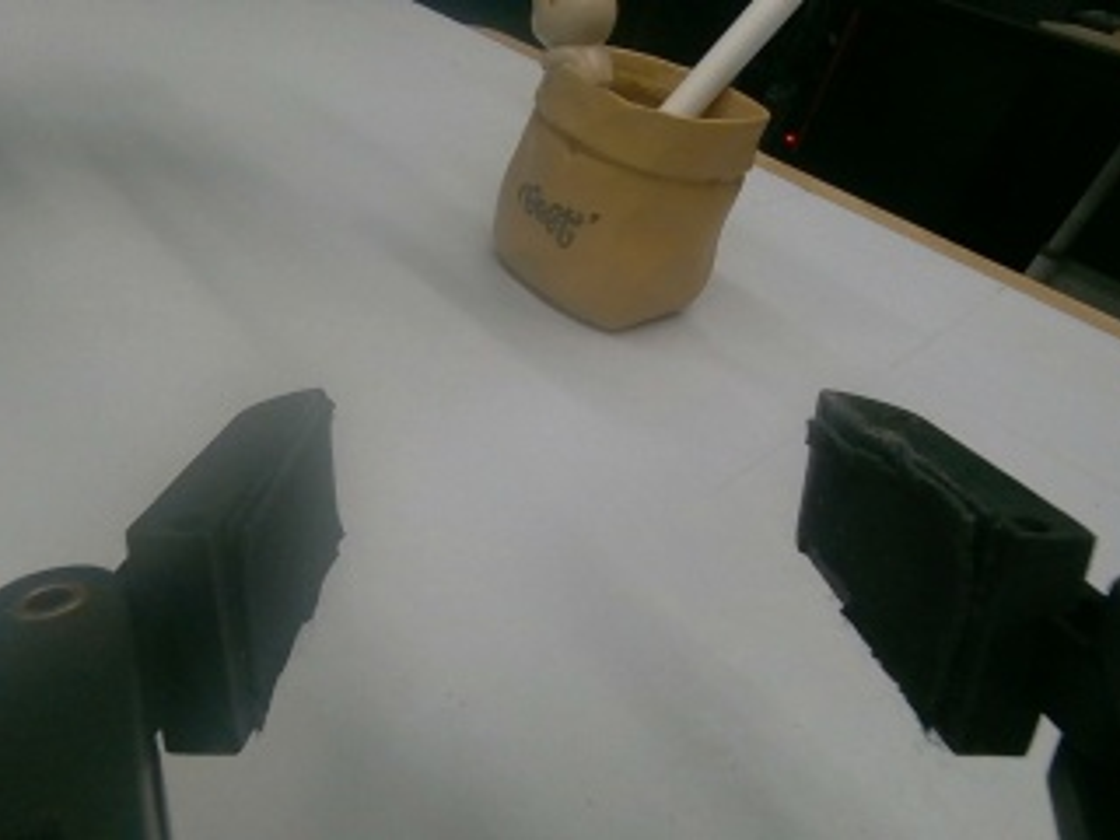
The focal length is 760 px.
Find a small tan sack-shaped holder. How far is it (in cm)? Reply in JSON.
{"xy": [621, 183], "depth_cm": 24.0}
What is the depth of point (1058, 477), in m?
0.26
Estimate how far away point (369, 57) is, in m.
0.48
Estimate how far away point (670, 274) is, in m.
0.26
